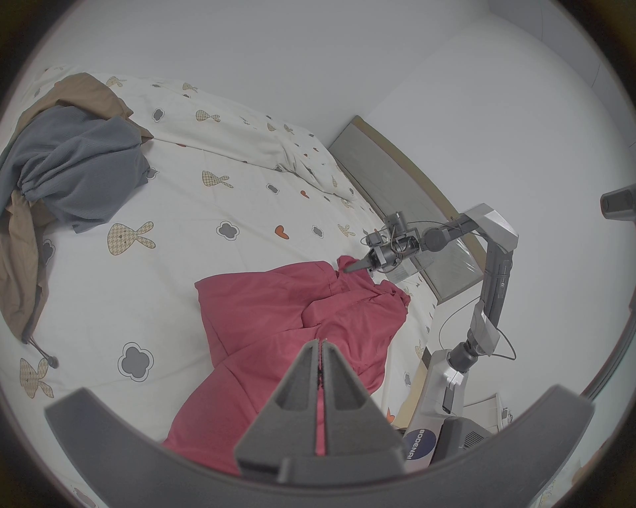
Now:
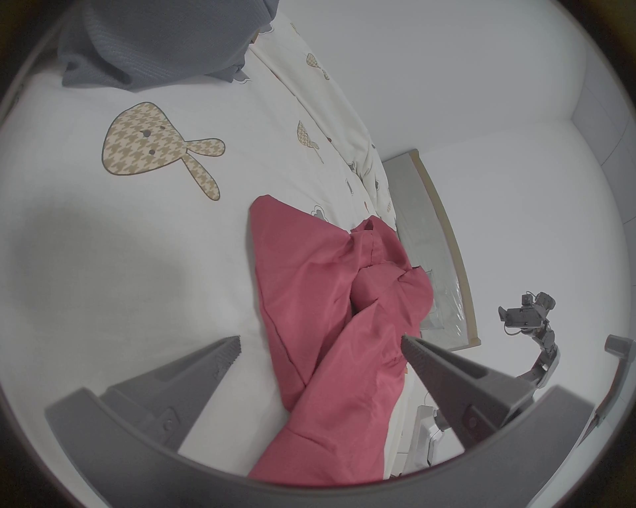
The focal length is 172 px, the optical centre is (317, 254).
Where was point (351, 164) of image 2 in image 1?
[276, 167]
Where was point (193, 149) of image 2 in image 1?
[139, 233]
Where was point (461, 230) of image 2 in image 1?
[431, 168]
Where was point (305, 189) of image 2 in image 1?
[210, 216]
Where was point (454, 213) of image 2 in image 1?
[418, 155]
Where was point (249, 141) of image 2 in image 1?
[165, 211]
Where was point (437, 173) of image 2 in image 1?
[386, 127]
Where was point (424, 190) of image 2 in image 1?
[378, 148]
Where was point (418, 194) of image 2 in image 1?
[375, 155]
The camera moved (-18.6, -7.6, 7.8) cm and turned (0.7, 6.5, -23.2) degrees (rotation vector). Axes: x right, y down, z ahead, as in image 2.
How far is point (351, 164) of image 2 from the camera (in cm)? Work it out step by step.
In image 1: (276, 167)
Lens distortion: too large to triangulate
Depth ~ 50.5 cm
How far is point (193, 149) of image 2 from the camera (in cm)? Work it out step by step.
In image 1: (139, 233)
Lens distortion: too large to triangulate
Depth ~ 8.8 cm
